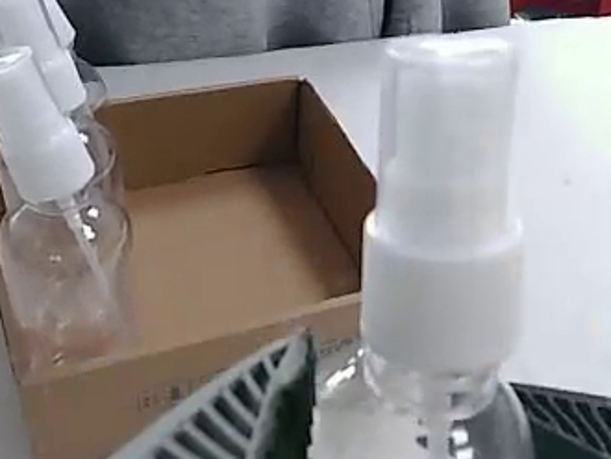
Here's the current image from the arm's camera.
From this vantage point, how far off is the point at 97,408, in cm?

It's about 33.4 centimeters away.

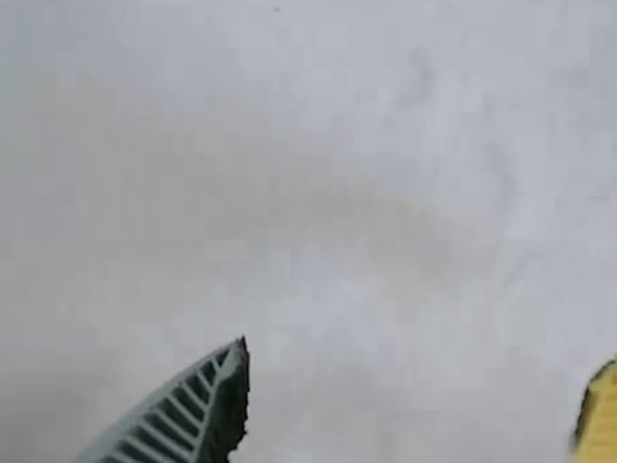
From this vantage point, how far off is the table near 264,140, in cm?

It's about 17.6 centimeters away.

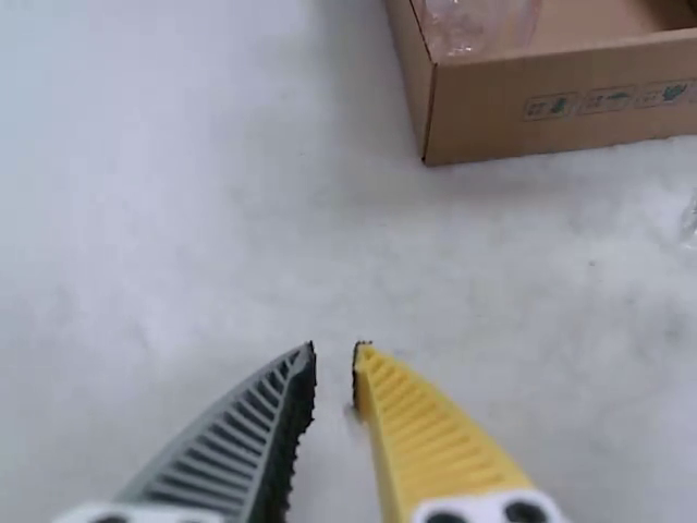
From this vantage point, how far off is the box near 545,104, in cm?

It's about 19.0 centimeters away.

